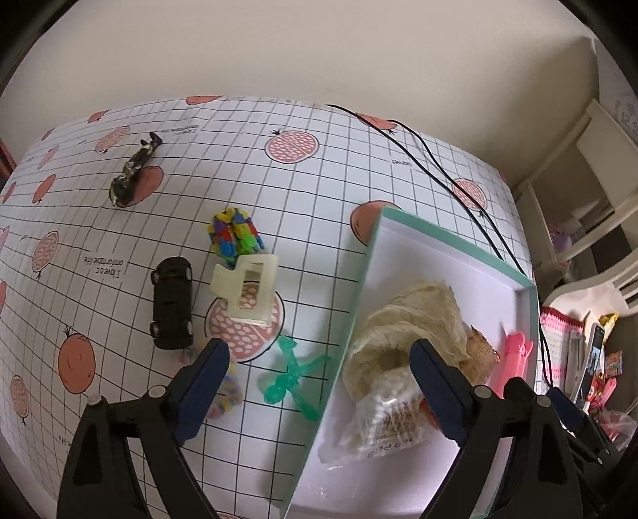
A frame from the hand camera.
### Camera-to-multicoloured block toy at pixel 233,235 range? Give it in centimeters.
18.5 centimeters

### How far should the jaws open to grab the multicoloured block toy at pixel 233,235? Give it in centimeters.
4.0 centimeters

